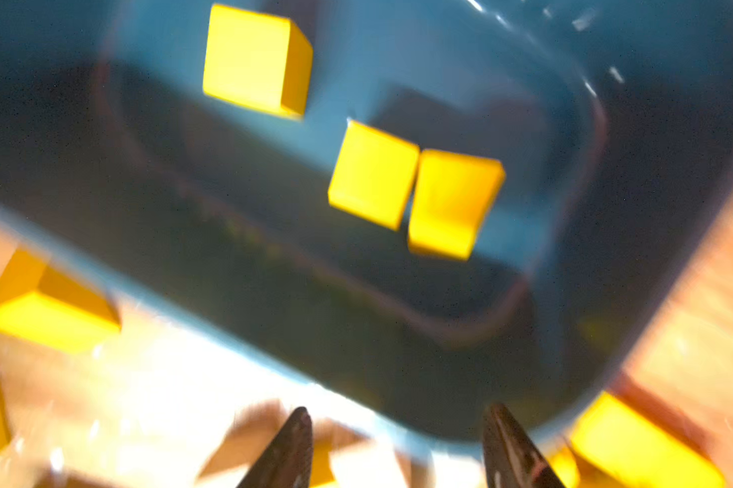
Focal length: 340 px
Looking at this image, which object is farther from the gripper's fingertips: the yellow cube at (x=376, y=169) or the blue bin at (x=582, y=60)?
The blue bin.
In relation to the blue bin at (x=582, y=60), is the small yellow block at (x=459, y=181) right or left in the image?
Left.
Take the small yellow block at (x=459, y=181) as the reference point: in the frame, is the blue bin at (x=582, y=60) up or down from it?
Up.
